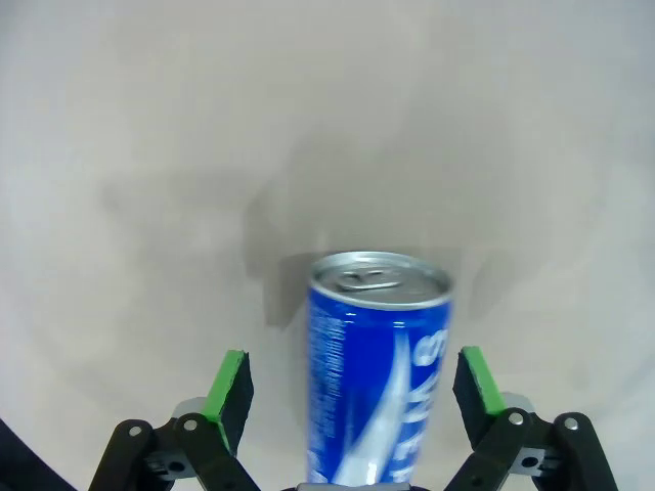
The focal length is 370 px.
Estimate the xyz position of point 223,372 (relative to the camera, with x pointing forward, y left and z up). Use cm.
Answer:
(12.0, 3.5, -4.1)

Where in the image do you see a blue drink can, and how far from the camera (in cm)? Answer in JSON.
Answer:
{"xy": [378, 369], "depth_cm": 11.7}

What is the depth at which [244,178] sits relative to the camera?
0.148 meters

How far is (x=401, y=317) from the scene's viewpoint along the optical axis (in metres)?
0.114

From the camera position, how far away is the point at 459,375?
12.7 cm

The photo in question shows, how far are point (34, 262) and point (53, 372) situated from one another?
0.079m

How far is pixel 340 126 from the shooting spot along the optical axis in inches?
5.51

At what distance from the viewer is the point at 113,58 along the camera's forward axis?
0.133 metres

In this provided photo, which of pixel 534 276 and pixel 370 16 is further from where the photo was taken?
pixel 534 276

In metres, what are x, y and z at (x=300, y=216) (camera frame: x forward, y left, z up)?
(0.151, 0.011, 0.015)

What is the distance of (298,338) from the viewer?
0.549ft

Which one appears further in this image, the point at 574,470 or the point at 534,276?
the point at 534,276

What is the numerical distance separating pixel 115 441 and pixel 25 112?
174 mm

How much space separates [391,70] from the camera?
132 mm

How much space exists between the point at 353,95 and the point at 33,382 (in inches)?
10.83

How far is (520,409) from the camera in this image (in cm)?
9.1

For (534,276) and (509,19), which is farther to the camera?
(534,276)

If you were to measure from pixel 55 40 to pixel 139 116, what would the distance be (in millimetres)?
75
